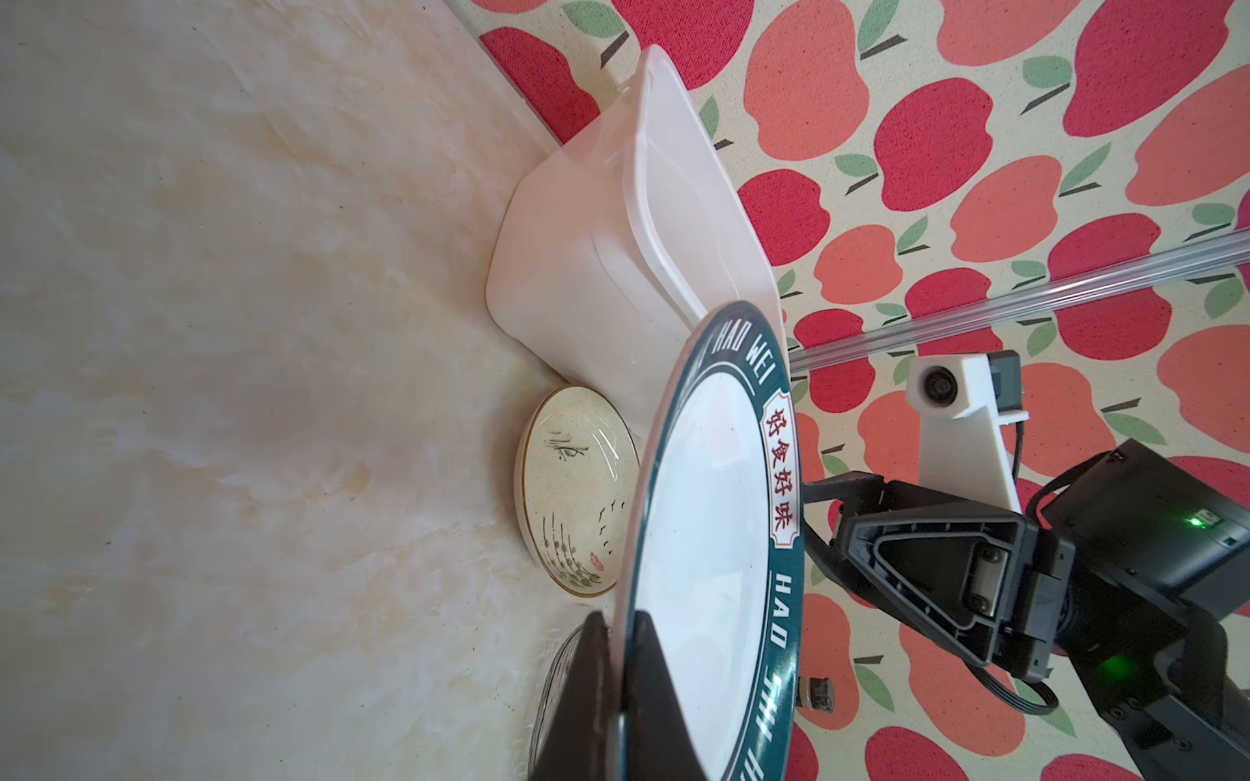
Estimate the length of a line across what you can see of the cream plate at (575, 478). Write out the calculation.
True size ≈ 16.7 cm
Opposite edges: (556, 581), (590, 390)
Size in the image = sqrt((590 - 556)^2 + (581 - 390)^2) = 194 px
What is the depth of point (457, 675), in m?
0.293
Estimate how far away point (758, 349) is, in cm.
16.8
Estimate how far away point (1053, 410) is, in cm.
71.0
